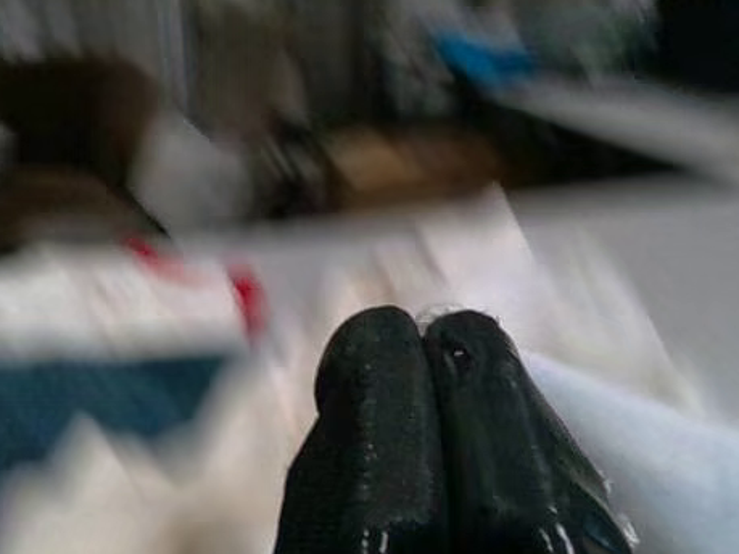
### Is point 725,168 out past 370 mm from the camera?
Yes

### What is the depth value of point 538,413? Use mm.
69

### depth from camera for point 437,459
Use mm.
64

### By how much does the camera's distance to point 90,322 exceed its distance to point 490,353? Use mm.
332

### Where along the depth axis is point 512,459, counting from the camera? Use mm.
62

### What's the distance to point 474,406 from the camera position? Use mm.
69

